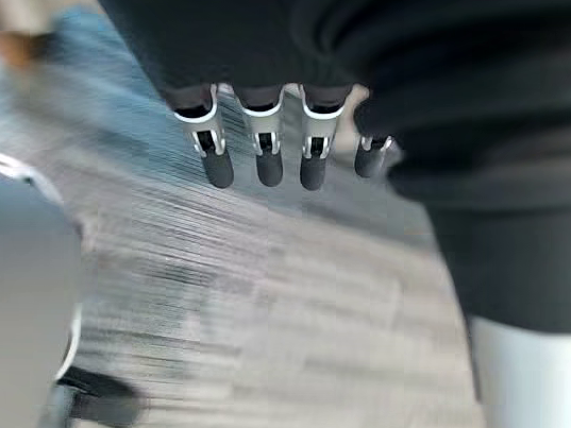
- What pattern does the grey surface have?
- Blurry light and dark streaks
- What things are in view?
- Robot fingers, a dark ribbed part with a white section below it, a pale rounded object at the left edge, and a blurry streaked grey surface.
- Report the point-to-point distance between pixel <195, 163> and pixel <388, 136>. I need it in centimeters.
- around 53.2 centimeters
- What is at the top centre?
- Robot hand fingers with dark tips
